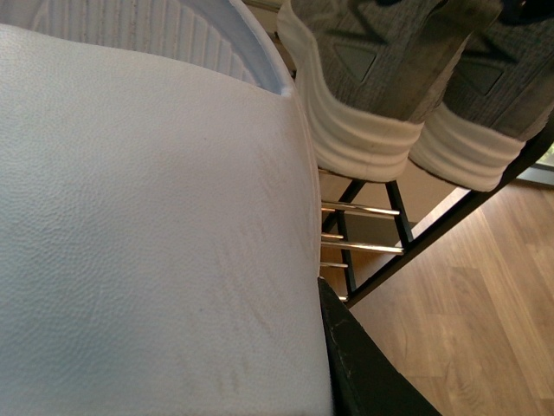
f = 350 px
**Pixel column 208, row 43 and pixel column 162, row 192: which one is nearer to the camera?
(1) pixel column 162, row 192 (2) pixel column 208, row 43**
1

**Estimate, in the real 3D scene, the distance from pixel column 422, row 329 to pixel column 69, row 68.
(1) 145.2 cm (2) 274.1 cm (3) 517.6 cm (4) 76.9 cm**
4

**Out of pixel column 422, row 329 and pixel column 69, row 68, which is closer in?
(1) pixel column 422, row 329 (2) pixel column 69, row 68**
2

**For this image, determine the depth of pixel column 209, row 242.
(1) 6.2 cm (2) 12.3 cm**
1

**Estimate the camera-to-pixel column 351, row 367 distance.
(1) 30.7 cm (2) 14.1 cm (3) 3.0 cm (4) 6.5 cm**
4

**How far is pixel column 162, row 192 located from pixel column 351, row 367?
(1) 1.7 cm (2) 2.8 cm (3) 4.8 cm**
3

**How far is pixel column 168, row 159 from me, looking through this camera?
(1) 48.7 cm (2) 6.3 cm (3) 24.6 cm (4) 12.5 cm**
2

